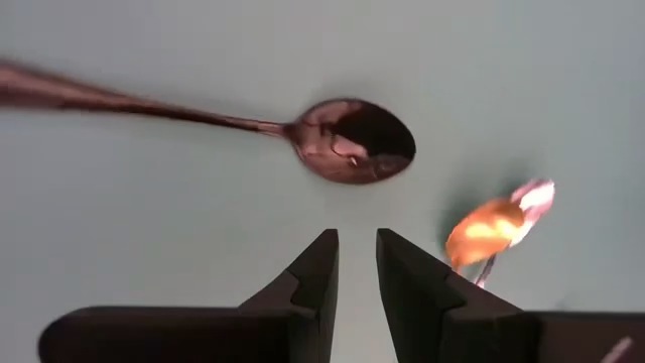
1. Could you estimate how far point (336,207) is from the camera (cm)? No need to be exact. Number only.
16
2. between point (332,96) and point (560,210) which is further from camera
point (560,210)
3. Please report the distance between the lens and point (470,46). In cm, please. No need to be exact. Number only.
17
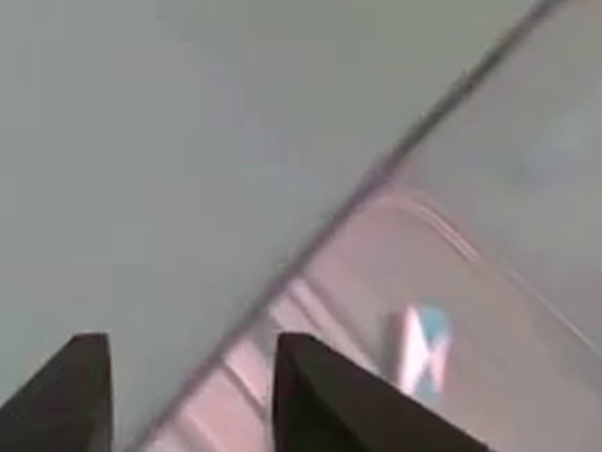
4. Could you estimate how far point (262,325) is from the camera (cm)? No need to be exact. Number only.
26
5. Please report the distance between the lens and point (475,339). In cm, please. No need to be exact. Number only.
28
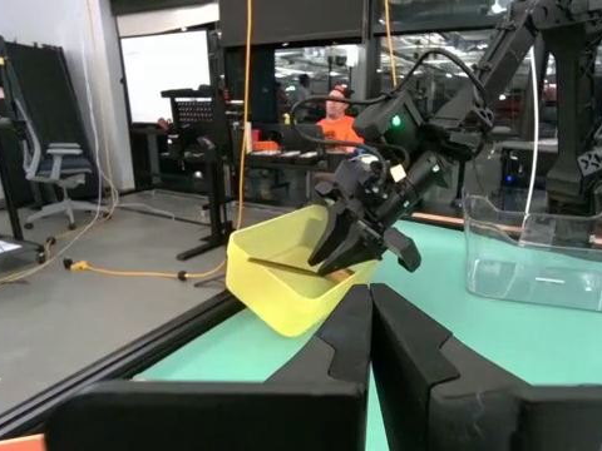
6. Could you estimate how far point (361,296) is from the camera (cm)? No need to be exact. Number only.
9
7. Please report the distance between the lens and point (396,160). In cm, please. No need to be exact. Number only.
49
